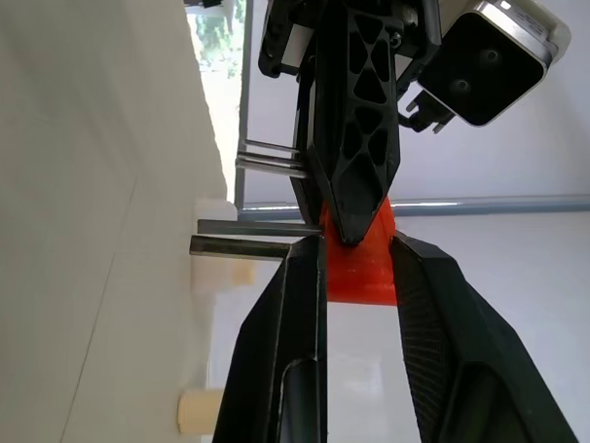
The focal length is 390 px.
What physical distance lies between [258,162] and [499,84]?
102 millimetres

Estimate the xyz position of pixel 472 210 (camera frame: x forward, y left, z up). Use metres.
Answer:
(0.869, -0.405, 0.024)

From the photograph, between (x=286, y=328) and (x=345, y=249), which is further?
(x=345, y=249)

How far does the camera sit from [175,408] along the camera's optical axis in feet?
1.48

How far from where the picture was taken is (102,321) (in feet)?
0.97

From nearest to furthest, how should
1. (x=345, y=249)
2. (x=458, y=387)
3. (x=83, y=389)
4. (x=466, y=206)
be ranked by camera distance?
1. (x=458, y=387)
2. (x=345, y=249)
3. (x=83, y=389)
4. (x=466, y=206)

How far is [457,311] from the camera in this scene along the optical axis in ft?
0.22

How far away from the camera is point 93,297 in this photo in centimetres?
28.4

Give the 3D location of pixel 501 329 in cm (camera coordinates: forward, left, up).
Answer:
(6.4, -3.5, -1.8)

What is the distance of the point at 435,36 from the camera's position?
0.418ft

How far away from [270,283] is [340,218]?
0.03m

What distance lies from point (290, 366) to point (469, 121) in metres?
0.14

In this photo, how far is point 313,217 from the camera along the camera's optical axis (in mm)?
122

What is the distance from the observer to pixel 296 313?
0.07m

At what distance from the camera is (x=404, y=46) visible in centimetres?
13.0

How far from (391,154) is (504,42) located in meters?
0.08

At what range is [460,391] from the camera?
0.06 m

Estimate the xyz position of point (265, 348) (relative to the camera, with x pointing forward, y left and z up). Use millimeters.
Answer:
(62, 5, -20)

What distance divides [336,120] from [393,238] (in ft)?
0.12

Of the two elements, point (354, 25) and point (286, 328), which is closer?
point (286, 328)

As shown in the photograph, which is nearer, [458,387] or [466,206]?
[458,387]

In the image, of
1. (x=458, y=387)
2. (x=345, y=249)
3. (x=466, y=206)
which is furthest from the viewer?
(x=466, y=206)

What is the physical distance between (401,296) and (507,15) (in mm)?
115
